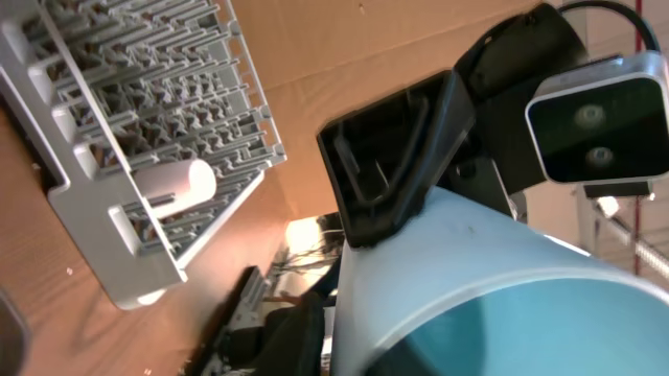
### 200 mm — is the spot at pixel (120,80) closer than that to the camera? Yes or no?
No.

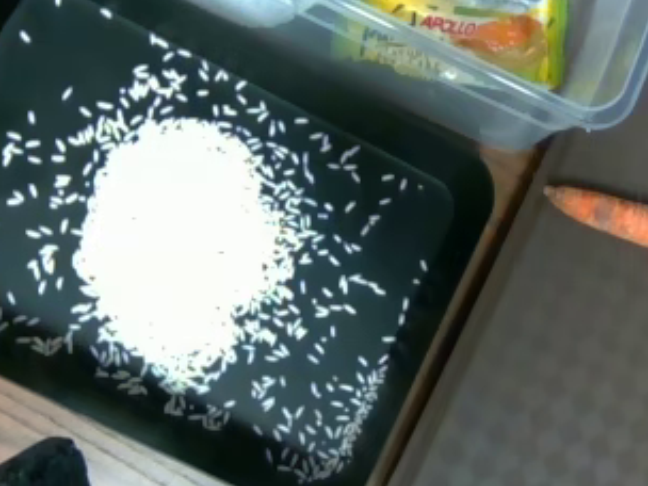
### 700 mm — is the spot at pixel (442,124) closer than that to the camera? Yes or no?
Yes.

